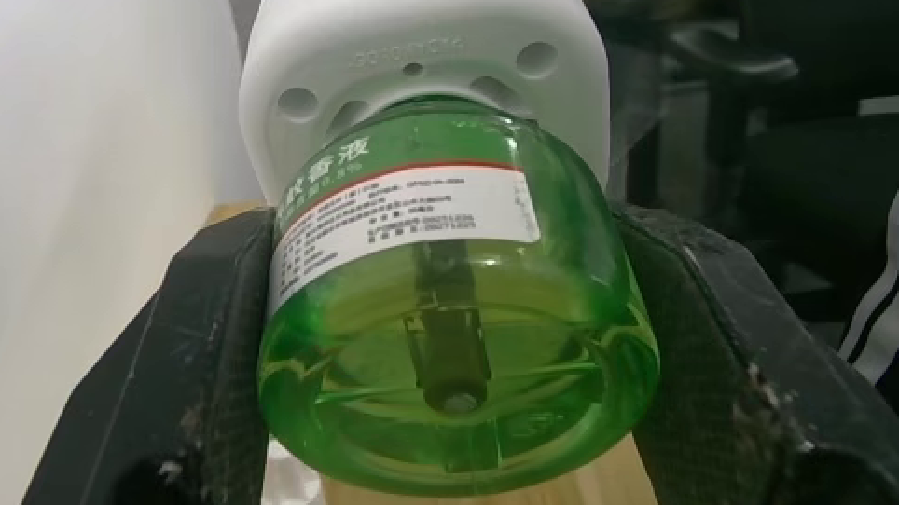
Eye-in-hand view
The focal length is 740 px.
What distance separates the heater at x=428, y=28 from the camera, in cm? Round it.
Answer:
Around 9 centimeters.
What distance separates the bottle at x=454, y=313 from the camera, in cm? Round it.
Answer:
Around 7 centimeters.
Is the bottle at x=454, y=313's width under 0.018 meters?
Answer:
No.
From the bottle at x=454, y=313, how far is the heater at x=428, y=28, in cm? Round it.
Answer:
Straight line: 4 centimeters.
